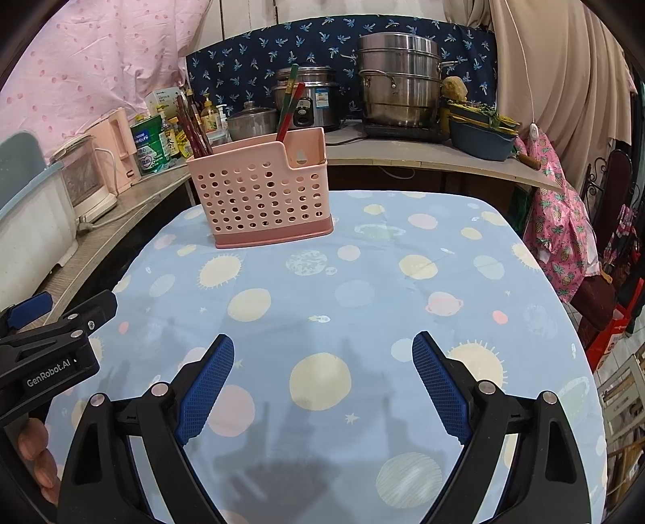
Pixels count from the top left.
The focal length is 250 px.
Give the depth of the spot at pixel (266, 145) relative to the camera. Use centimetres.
26.2
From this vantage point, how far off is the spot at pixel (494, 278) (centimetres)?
26.0
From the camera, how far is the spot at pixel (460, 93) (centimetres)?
61.7
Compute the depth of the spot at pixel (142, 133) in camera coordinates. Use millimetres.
554
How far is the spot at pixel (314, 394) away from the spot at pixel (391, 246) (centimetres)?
21.4
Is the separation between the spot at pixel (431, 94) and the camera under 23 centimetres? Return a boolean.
false
